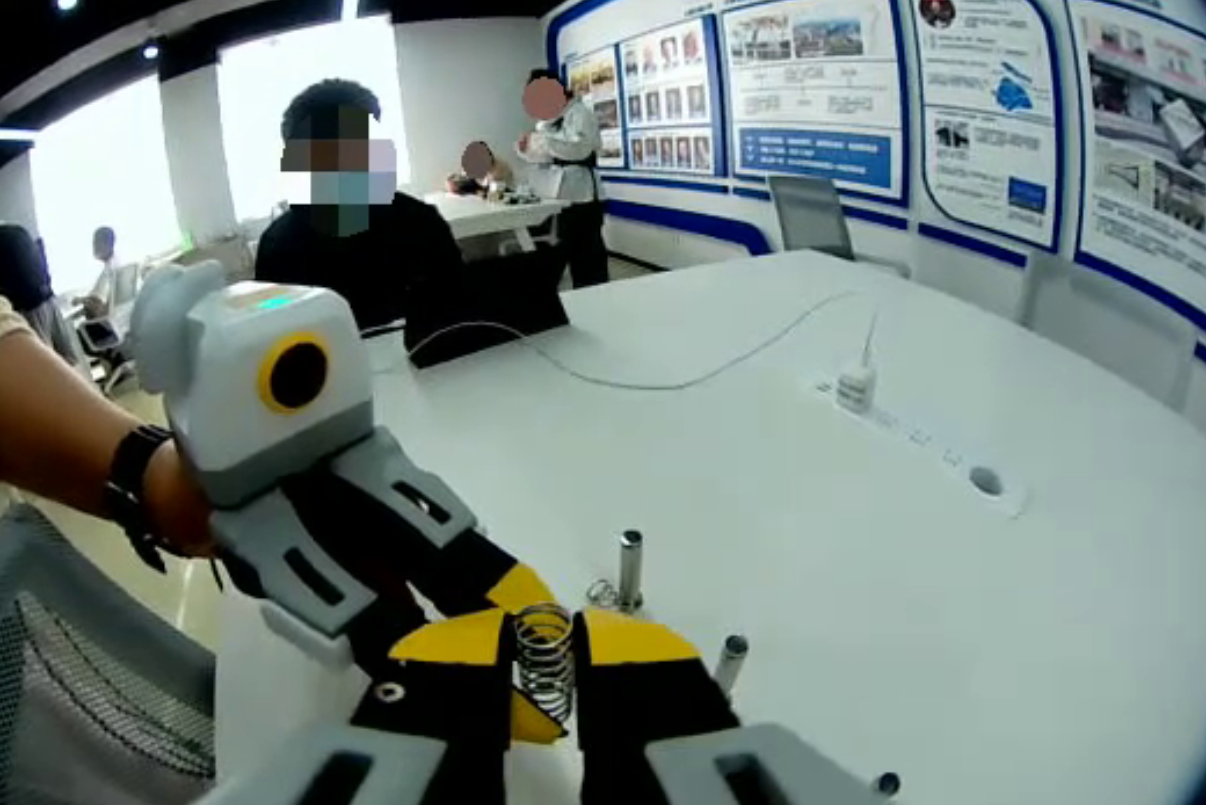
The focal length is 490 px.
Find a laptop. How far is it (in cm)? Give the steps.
Location: (506, 288)
Opposite edges: (404, 328), (557, 282)
Apparent span = √((557 − 404)² + (328 − 282)²) = 160 px
True span ≈ 21.5 cm
Distance from the camera = focal length × true span ÷ apparent span = 490 × 21.5 ÷ 160 = 65.8 cm
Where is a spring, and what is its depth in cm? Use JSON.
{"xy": [543, 625], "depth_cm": 11.3}
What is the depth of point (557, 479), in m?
0.39
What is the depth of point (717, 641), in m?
0.23
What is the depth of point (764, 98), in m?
2.17
